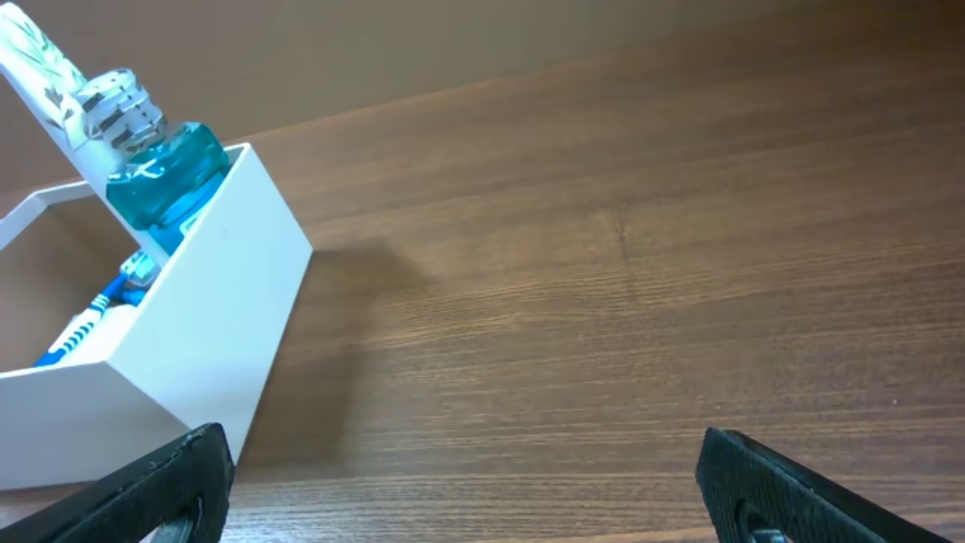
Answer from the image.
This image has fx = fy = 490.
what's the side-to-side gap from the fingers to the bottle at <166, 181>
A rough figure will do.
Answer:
18 centimetres left
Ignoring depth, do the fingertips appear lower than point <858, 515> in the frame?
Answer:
no
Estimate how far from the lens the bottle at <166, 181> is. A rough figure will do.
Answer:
28 centimetres
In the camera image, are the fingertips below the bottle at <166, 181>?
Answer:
yes
